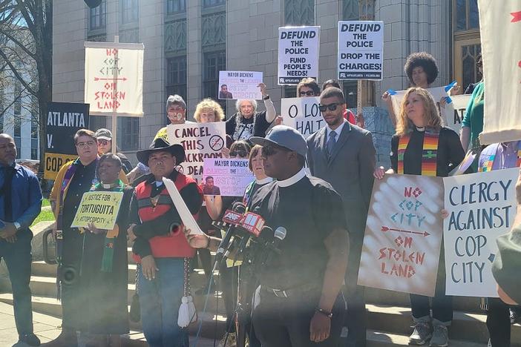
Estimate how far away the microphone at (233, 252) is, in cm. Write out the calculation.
Opposite edges: (233, 202), (229, 267)
True size across the view: about 34.8 cm
Apparent size = sqrt((233 - 229)^2 + (267 - 202)^2) = 65 px
Focal length: about 660 px
Distance = focal length * true size / apparent size = 660 * 34.8 / 65 = 353.4 cm
